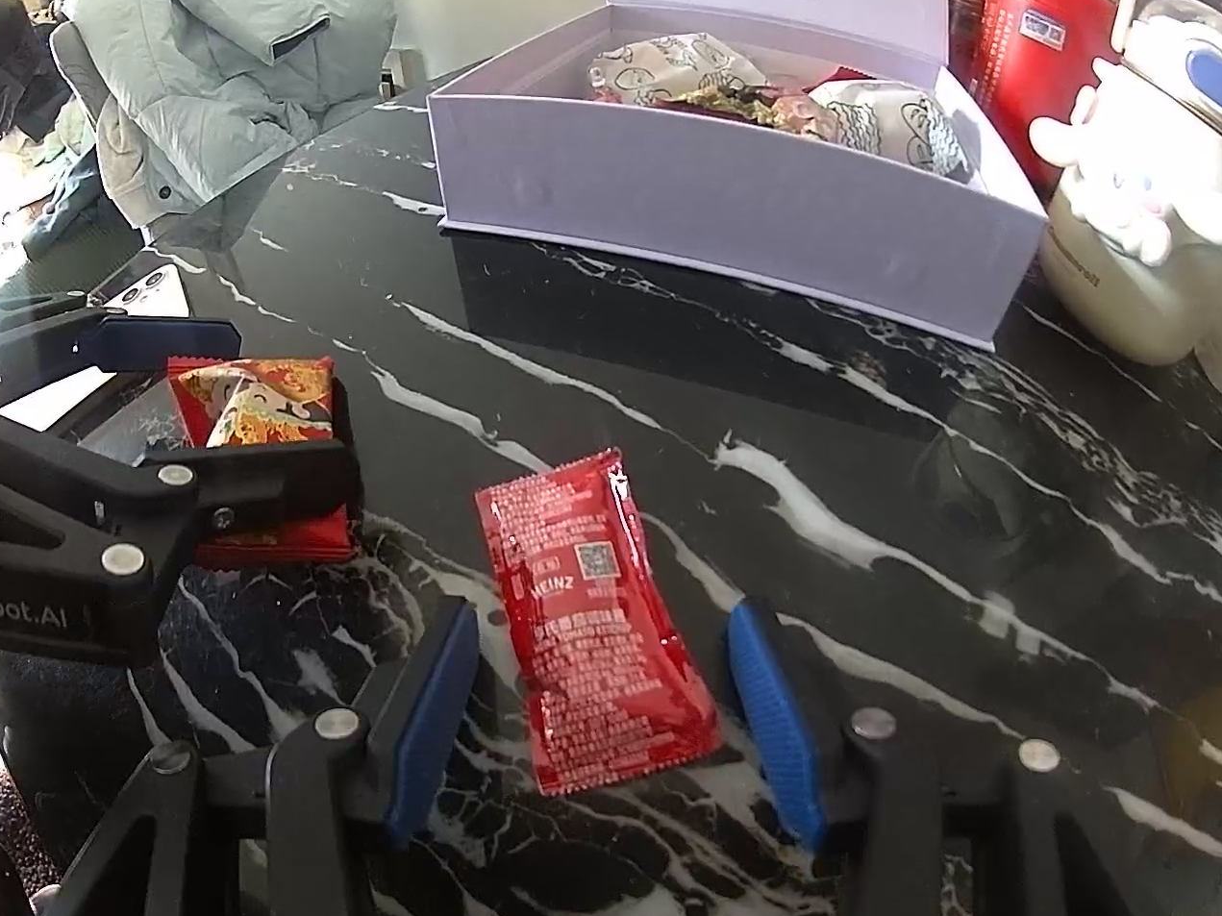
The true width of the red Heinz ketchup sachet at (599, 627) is 3 centimeters.
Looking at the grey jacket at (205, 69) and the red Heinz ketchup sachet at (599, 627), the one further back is the grey jacket.
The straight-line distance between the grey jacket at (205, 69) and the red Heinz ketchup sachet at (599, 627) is 86 centimeters.
